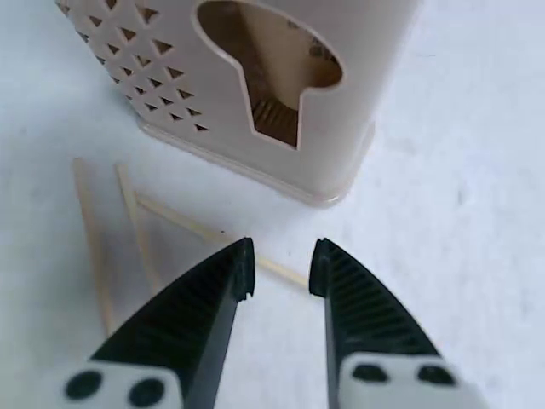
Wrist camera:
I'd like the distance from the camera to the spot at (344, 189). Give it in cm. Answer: 22.2
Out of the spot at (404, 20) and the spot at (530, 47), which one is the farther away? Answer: spot at (530, 47)
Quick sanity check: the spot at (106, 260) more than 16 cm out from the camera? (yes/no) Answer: Yes
